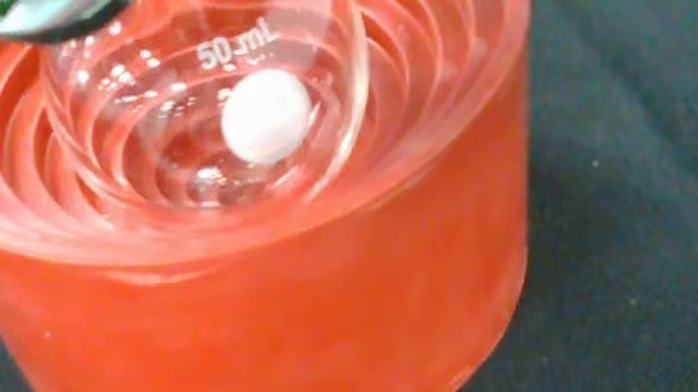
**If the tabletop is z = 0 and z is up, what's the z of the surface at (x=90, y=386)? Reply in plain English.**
Its height is 2.2 cm.

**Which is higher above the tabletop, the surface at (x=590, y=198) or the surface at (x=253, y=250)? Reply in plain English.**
The surface at (x=253, y=250) is higher.

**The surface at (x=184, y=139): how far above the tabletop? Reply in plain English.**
Its height is 4.2 cm.

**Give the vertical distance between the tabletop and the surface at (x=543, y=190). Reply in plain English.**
It's 0.0 cm up.

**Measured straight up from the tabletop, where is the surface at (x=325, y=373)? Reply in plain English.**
Its height is 2.2 cm.

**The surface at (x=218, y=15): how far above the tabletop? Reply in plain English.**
Its height is 5.4 cm.

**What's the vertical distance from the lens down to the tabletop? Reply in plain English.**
It's 13.4 cm up.

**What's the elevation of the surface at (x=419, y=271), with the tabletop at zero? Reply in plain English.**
Its height is 3.2 cm.

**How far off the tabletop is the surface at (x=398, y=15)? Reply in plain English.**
Its height is 3.8 cm.

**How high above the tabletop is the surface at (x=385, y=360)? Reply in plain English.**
Its height is 1.8 cm.

